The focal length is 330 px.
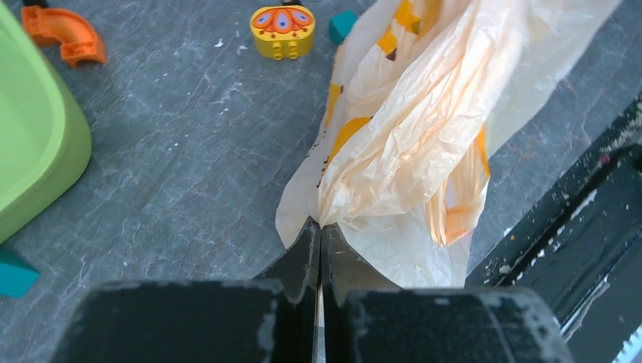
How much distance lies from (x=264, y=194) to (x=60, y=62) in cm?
25.2

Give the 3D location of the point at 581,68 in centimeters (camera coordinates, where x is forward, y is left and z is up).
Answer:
(36.9, -29.0, 13.1)

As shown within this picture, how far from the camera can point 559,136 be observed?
1.156ft

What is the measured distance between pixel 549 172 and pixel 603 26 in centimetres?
19.9

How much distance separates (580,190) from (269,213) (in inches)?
13.07

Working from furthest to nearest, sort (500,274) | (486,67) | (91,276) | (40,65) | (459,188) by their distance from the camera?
(500,274)
(91,276)
(40,65)
(459,188)
(486,67)

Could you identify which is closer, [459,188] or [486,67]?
[486,67]

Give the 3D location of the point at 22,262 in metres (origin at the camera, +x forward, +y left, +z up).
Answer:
(0.293, 0.275, -0.072)

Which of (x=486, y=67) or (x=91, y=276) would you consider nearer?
(x=486, y=67)

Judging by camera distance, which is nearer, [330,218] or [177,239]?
[330,218]

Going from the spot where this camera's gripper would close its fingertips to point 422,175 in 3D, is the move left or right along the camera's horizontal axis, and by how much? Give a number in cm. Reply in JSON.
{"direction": "right", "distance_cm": 4.1}

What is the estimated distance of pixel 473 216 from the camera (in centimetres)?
14.5

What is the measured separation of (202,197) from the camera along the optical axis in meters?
0.317

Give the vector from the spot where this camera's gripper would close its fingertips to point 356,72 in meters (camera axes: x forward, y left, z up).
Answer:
(0.008, -0.016, 0.071)

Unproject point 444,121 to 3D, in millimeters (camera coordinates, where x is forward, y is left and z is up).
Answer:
(123, -45, 23)

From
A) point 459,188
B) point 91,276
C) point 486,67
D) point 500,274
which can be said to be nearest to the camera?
point 486,67

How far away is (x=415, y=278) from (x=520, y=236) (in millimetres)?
226

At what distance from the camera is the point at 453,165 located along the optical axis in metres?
0.128

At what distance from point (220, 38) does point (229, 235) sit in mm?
209

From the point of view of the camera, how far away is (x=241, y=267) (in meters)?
0.307

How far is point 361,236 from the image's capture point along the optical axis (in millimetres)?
152

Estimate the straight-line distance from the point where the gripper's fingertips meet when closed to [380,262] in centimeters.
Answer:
3.8

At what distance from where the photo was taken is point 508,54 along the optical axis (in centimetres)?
12.2

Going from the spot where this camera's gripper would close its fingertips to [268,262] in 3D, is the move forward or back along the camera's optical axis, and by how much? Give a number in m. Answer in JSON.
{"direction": "forward", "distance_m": 0.160}

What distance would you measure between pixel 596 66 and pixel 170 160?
478 mm

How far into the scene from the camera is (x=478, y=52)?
0.392 ft

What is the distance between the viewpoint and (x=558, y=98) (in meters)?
0.361
